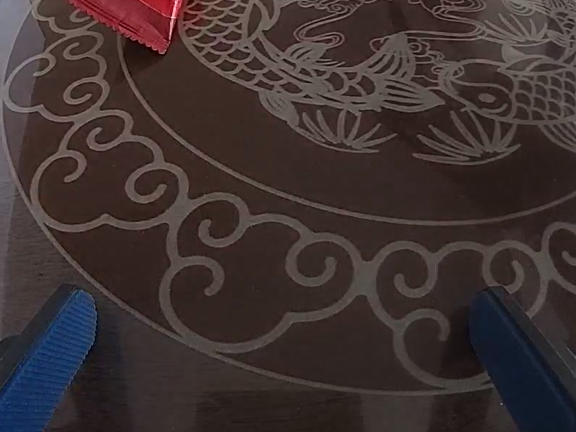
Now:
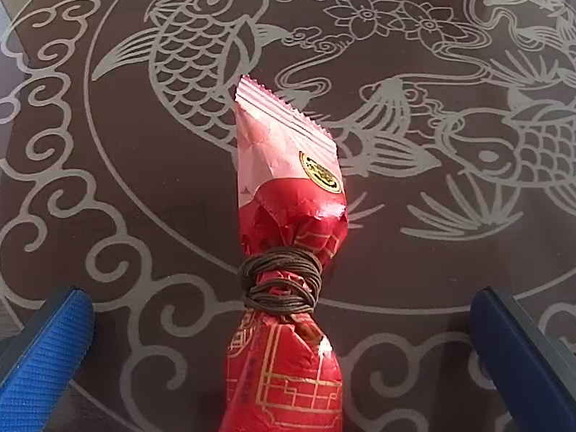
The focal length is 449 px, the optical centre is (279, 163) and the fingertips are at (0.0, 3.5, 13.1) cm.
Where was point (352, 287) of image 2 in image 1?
[373, 201]
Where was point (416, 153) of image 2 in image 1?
[422, 93]
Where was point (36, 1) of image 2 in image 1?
out of view
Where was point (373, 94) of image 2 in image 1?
[382, 45]
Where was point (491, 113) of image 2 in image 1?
[487, 64]
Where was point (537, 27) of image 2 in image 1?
out of view
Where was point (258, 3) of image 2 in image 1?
out of view
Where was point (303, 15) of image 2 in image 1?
out of view
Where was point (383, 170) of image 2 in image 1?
[394, 106]
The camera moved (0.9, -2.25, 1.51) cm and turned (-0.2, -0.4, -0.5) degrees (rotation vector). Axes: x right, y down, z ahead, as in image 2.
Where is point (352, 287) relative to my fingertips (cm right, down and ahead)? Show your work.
In image 1: (373, 201)
Lens distortion: small
Without the rotation = (373, 201) rotated by (0.2, 0.4, 0.5) degrees = (376, 200)
Parallax in y = 200 - 287 = -87 px
Pixels from centre = 200 - 163 = 37 px
Depth = (focal length * move down - pixels from centre * move ahead) / parallax = (449 * (-2.25) - 37 * 1.51) / (-87) = (-1010.25 - 55.87) / (-87) = -1066.12 / (-87) = 12.3 cm
Right of the camera = (x - centre x) * depth / focal length = (352 - 279) * 12.3 / 449 = 2.0 cm
Down from the camera = (y - centre y) * depth / focal length = (287 - 163) * 12.3 / 449 = 3.4 cm
Offset = (right, down, depth) - fingertips = (2.0, 3.4, 12.3) - (0.0, 3.5, 13.1) = (2.0, -0.1, -0.8) cm
Between the fingers? maybe
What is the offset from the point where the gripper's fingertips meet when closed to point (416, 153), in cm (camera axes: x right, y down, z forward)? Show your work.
In image 1: (422, 93)
Lens distortion: small
Without the rotation = (422, 93) rotated by (0.2, 0.4, 0.5) degrees = (426, 93)
Parallax in y = 93 - 153 = -60 px
Pixels from centre = 93 - 163 = -70 px
Depth = (focal length * move down - pixels from centre * move ahead) / parallax = (449 * (-2.25) - (-70) * 1.51) / (-60) = (-1010.25 - (-105.7)) / (-60) = -904.55 / (-60) = 15.1 cm
Right of the camera: about 4.8 cm
Down from the camera: about -0.3 cm
Offset = (right, down, depth) - fingertips = (4.8, -0.3, 15.1) - (0.0, 3.5, 13.1) = (4.8, -3.8, 2.0) cm
Between the fingers? no
